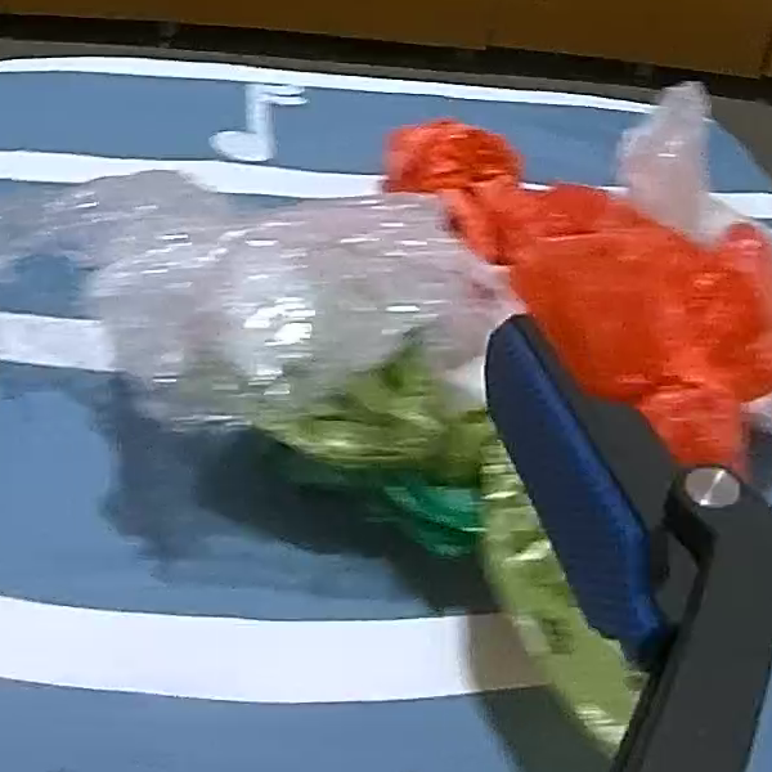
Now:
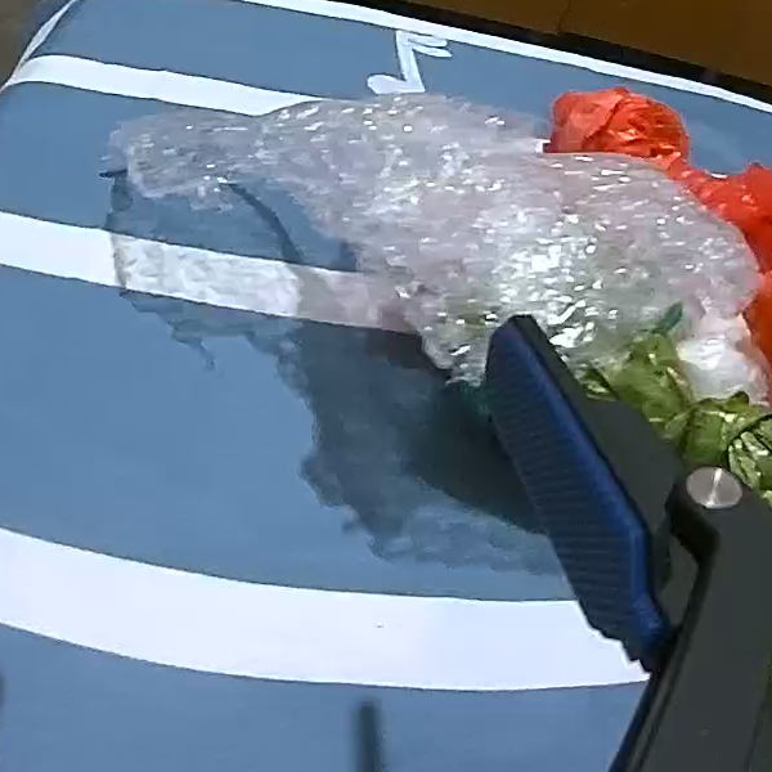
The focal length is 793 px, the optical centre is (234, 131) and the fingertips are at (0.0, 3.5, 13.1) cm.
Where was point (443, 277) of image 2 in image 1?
[201, 330]
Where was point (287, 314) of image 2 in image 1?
[104, 368]
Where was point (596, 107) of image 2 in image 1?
[408, 144]
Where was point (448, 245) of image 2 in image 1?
[208, 300]
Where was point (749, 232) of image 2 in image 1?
[548, 252]
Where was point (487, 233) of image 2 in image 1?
[240, 288]
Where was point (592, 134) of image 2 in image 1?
[408, 170]
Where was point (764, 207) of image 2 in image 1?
[576, 223]
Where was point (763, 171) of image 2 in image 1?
[570, 190]
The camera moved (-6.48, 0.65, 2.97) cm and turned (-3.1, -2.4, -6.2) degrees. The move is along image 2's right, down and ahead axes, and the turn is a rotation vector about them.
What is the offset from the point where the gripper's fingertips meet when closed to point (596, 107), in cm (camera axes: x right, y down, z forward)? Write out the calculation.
Same point in image 1: (408, 144)
Lens distortion: too large to triangulate
Depth by eye: about 33.3 cm
Right of the camera: about 16.4 cm
Down from the camera: about -1.1 cm
From the fingertips = (right, down, depth) - fingertips = (16.4, -1.1, 33.3) - (0.0, 3.5, 13.1) = (16.4, -4.6, 20.2) cm
Between the fingers? no
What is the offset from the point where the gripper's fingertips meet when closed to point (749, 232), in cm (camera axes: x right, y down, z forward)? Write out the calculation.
Same point in image 1: (548, 252)
Lens distortion: too large to triangulate
Depth by eye: about 26.4 cm
Right of the camera: about 20.4 cm
Down from the camera: about 4.0 cm
From the fingertips = (right, down, depth) - fingertips = (20.4, 4.0, 26.4) - (0.0, 3.5, 13.1) = (20.4, 0.5, 13.3) cm
Between the fingers? no
